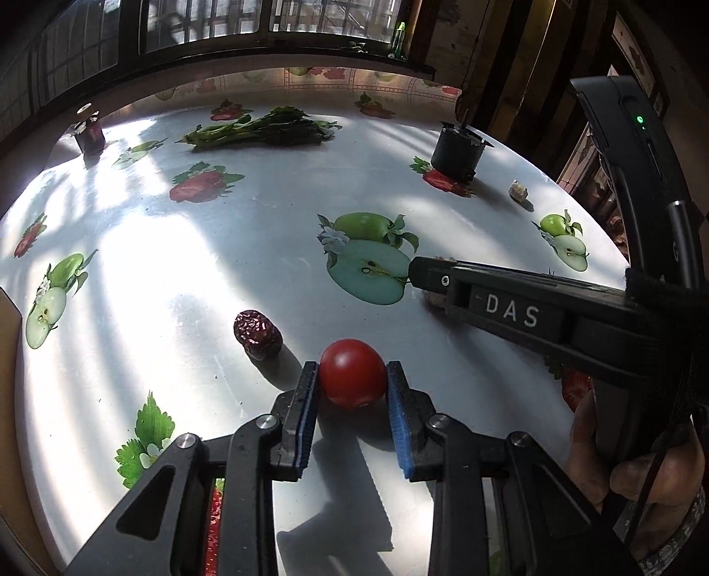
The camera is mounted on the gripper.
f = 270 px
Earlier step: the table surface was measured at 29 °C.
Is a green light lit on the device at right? Yes, it's lit.
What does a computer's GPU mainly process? Graphics and parallel calculations.
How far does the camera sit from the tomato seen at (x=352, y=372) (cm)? 10.5 cm
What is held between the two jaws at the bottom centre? It is a small, round red tomato.
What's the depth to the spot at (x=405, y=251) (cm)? 19.5 cm
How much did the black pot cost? Can't tell from a photo.
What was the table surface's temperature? The table surface was measured at 29 °C.
